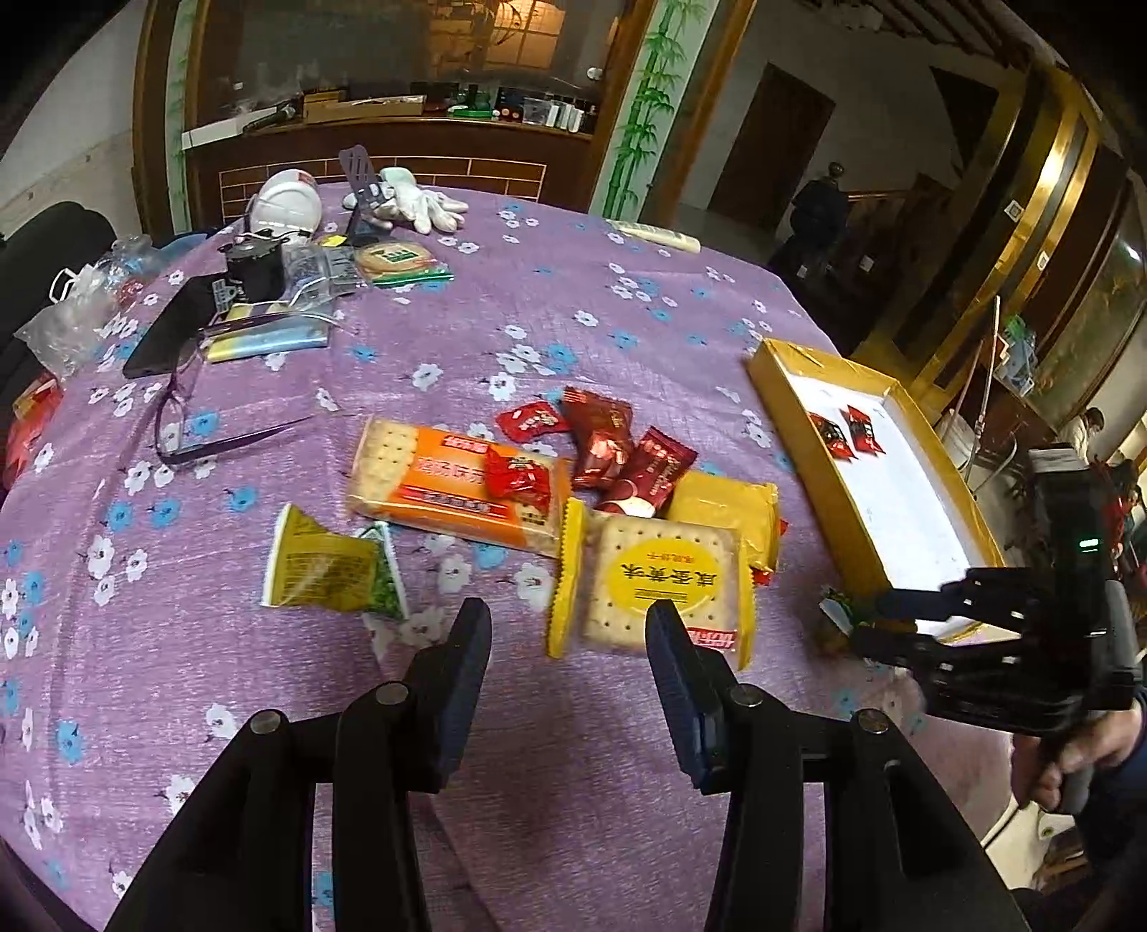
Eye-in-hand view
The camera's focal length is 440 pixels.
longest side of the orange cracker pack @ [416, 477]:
11.2 cm
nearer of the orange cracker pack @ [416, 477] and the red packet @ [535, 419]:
the orange cracker pack
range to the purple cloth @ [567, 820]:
15.2 cm
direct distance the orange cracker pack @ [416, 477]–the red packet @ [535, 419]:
9.2 cm
